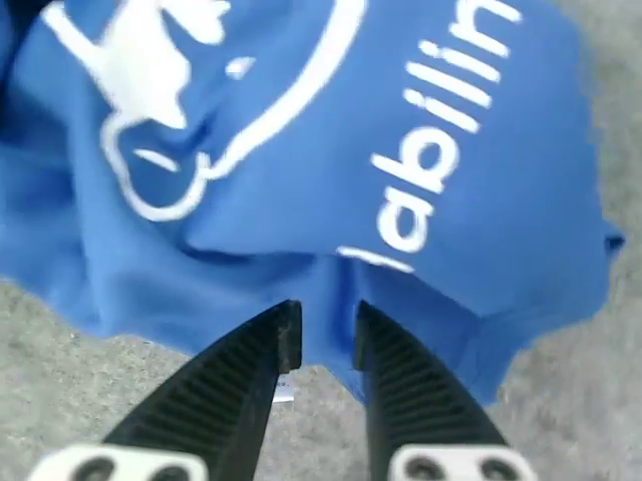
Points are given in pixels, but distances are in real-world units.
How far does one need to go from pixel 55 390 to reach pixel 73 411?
1.3 centimetres

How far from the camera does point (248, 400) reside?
93 millimetres

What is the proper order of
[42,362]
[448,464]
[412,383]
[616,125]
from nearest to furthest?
1. [448,464]
2. [412,383]
3. [616,125]
4. [42,362]

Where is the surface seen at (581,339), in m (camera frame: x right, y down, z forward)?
(0.108, 0.042, 0.195)

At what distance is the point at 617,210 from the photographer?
172 millimetres

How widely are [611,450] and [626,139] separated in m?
0.155

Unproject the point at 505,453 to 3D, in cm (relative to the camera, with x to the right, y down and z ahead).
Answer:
(3.0, 3.6, 7.7)

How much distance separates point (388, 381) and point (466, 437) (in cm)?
2.1

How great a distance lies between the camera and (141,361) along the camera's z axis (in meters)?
0.198

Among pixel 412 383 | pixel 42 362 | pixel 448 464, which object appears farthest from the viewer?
pixel 42 362

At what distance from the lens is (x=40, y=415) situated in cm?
21.0

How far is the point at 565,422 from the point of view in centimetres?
21.4

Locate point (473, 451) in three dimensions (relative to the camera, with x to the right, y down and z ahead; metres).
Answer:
(0.024, 0.036, 0.078)

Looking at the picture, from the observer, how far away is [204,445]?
8.0cm

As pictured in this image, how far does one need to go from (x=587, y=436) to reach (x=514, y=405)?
43mm

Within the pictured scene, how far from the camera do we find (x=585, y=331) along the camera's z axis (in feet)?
0.635

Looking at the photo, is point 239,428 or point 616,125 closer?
point 239,428

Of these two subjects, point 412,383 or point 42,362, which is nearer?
point 412,383

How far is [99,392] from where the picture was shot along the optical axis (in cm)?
20.4

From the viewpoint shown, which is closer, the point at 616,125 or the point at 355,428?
the point at 616,125

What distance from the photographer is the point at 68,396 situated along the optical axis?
0.205 m

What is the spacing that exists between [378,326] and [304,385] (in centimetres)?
9.7

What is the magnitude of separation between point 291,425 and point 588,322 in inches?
5.50
